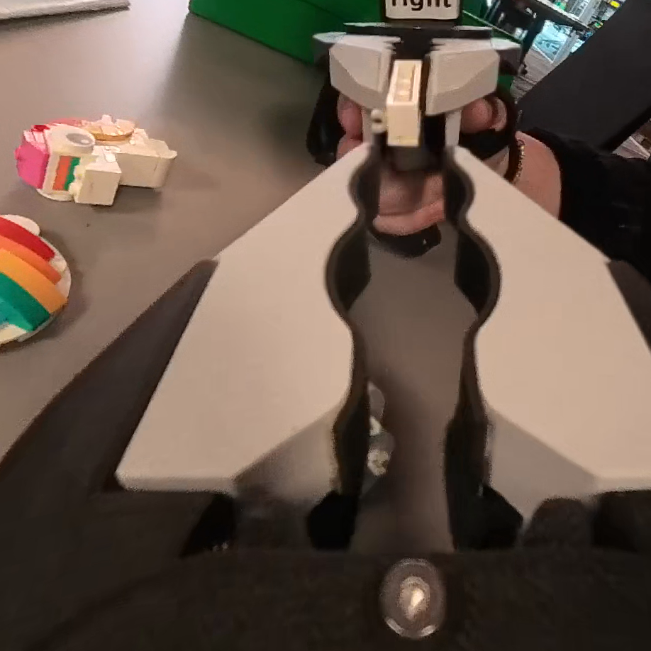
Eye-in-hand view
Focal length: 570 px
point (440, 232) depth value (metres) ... 0.348
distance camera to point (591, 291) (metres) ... 0.084
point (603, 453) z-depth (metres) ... 0.066
